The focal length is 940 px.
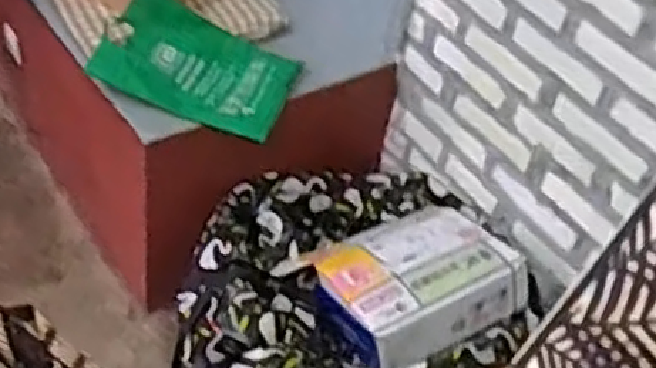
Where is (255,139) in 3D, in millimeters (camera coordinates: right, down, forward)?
(-134, -80, 1722)

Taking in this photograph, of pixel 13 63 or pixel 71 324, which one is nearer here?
pixel 71 324

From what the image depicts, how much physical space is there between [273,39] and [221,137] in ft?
1.050

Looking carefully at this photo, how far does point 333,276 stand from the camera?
1674mm

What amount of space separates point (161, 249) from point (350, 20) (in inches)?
24.87

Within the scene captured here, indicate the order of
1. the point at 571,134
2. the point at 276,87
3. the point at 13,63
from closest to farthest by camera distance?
the point at 571,134 < the point at 276,87 < the point at 13,63

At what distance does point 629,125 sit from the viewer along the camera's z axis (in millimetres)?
1485

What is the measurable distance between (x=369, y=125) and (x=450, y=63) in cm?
25.8

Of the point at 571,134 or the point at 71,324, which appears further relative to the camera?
the point at 71,324

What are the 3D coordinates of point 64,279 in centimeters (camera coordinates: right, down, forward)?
(-60.1, 21.7, 209.6)

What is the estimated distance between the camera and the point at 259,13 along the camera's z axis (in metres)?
1.989

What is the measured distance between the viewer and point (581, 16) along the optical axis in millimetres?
1518

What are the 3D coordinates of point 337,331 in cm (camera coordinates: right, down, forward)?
(1.6, 26.7, 169.1)

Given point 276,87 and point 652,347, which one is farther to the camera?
point 276,87

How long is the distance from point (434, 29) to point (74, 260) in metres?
0.948

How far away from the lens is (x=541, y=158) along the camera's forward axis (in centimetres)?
166.5

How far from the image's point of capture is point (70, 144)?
7.567 ft

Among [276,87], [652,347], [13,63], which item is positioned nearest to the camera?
[652,347]

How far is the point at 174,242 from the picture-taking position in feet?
6.044

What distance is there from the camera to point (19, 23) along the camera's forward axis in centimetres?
224.4

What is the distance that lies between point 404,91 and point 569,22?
1.531 feet

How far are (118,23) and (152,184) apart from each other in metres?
0.324

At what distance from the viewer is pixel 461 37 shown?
177.1 centimetres
